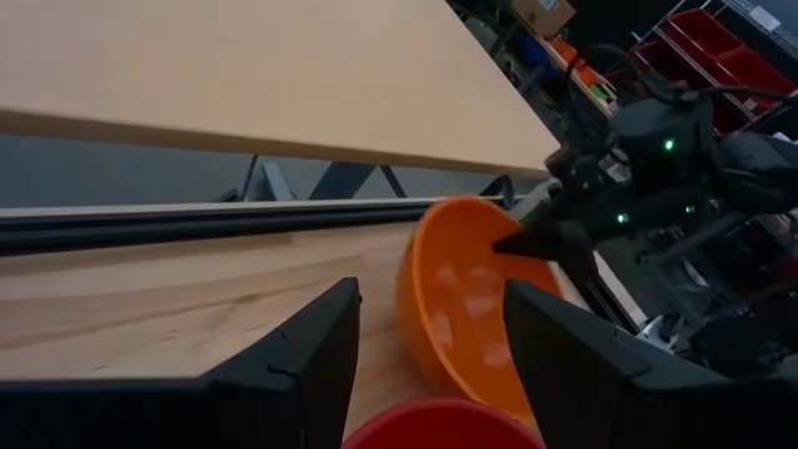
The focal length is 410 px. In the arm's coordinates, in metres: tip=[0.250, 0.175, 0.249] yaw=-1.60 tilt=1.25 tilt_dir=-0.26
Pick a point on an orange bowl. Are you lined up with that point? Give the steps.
Orange bowl: pixel (463, 299)
Going straight down, the gripper lands: below the picture
Error right in the picture ≈ 0.209 m
Error up in the picture ≈ 0.220 m
Picture right, in the arm's axes = (cos(yaw), sin(yaw)) = (cos(-1.60), sin(-1.60)) = (-0.029, -1.000)
Picture up, in the arm's axes = (-sin(yaw), cos(yaw)) = (1.000, -0.029)
Move = error right × picture right + error up × picture up = 0.209 × (-0.029, -1.000) + 0.220 × (1.000, -0.029) = (0.214, -0.215) m
Goal = tip + move = (0.250, 0.175) + (0.214, -0.215) = (0.464, -0.040) m
Distance to move = √(0.214² + (-0.215)²) = 0.303 m
Lined up (within 0.02 m)? 0.303 ≥ 0.02, so no
